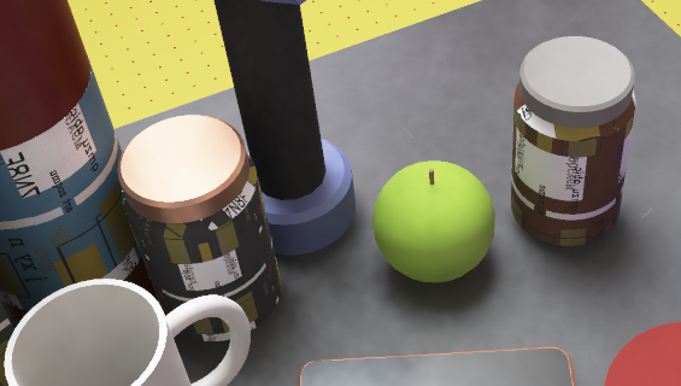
- Is the mug at (106, 356) at less than 93 cm from the camera?
[1] Yes
[2] No
- [1] Yes
- Along the viewing direction, how far away is the spot at pixel (559, 89)?
[1] 51.0 cm
[2] 14.0 cm
[3] 97.3 cm
[4] 26.7 cm
- [1] 51.0 cm
- Which one is more in the foreground, the spot at pixel (545, 11) or the spot at pixel (341, 218)?
[1] the spot at pixel (341, 218)
[2] the spot at pixel (545, 11)
- [1] the spot at pixel (341, 218)
- is the camera less than 27 cm away from the spot at pixel (345, 112)
[1] No
[2] Yes
- [1] No
